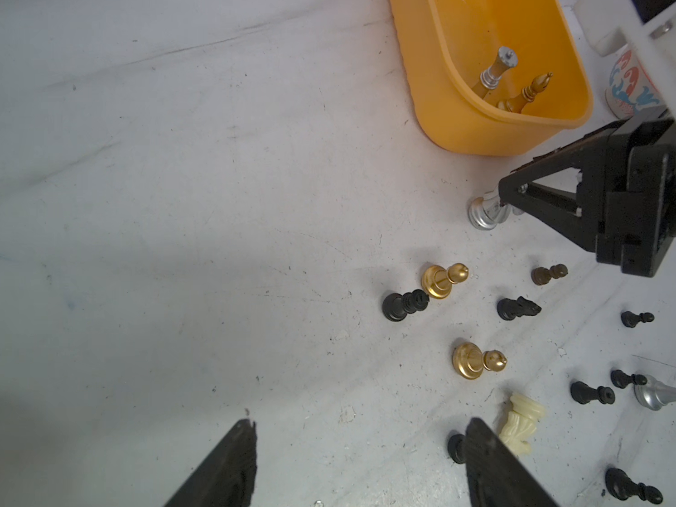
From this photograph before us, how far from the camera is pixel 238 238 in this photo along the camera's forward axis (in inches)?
8.09

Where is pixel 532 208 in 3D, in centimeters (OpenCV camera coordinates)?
(14.2, -3.1, 21.6)

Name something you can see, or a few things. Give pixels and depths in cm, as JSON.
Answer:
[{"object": "black pawns", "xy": [403, 305], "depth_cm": 19.8}]

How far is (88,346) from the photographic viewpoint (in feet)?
0.550

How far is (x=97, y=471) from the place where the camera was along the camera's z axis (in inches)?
6.10

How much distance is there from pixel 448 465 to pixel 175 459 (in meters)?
0.171

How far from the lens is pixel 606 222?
6.64 inches

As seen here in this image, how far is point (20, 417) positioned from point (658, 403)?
0.465m

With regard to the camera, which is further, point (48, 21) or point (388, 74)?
point (388, 74)

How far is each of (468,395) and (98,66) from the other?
0.332m

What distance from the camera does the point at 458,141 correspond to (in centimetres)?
26.1

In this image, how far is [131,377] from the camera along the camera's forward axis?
169 millimetres

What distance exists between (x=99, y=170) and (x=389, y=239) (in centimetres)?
19.4

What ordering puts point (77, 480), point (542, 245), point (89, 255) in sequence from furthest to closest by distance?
point (542, 245)
point (89, 255)
point (77, 480)

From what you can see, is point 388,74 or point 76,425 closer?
point 76,425

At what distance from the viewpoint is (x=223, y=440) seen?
84mm

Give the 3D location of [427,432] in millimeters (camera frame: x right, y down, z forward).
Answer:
(62, 116, 207)

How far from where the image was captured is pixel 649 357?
0.965 ft
